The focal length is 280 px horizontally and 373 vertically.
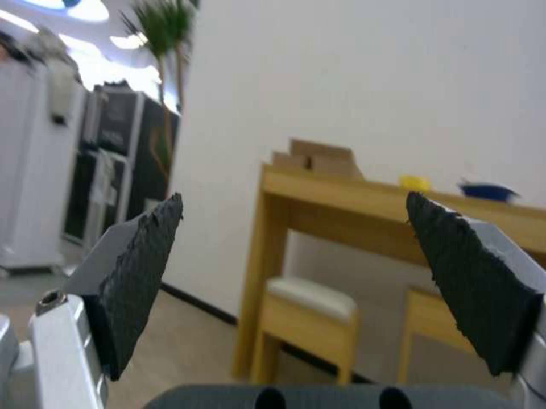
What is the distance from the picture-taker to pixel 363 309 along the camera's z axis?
60.67 inches

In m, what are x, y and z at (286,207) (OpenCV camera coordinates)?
(0.076, 0.010, 1.544)

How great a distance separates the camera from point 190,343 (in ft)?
5.012

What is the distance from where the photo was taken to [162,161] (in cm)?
263.0

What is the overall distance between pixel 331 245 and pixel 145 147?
2.385 metres

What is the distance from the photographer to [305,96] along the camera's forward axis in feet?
5.850

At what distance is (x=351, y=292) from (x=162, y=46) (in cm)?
224.7

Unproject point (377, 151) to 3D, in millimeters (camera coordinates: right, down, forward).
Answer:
(591, -229, 1576)

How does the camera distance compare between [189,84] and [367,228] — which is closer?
[367,228]

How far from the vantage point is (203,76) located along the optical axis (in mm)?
2173

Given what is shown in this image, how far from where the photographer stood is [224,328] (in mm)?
1813

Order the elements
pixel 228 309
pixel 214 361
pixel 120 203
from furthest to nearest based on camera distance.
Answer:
pixel 120 203, pixel 228 309, pixel 214 361

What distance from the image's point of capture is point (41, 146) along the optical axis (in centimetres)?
179.9

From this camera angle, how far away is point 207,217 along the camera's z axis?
2035mm

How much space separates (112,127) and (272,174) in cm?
260.1

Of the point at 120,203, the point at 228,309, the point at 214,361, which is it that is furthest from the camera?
the point at 120,203

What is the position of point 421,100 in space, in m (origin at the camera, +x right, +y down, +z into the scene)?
(0.802, -0.425, 1.501)

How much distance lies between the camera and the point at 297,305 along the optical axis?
1.034 meters

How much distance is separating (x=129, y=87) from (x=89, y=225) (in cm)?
139.7

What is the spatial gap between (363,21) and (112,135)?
8.976ft

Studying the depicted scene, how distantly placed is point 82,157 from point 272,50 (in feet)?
5.835

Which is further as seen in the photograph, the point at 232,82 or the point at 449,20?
the point at 232,82
